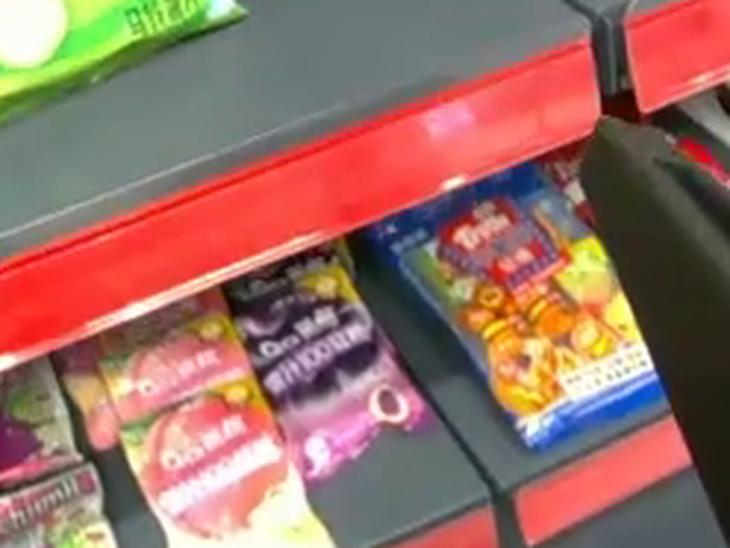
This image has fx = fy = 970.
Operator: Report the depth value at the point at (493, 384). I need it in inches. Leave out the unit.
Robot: 31.1
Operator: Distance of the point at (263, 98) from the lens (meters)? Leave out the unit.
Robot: 0.402
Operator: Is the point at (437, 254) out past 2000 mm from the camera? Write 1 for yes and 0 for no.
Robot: 0
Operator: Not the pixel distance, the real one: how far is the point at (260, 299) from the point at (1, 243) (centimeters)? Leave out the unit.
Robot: 48.6
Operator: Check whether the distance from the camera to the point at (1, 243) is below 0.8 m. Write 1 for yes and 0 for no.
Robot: 1
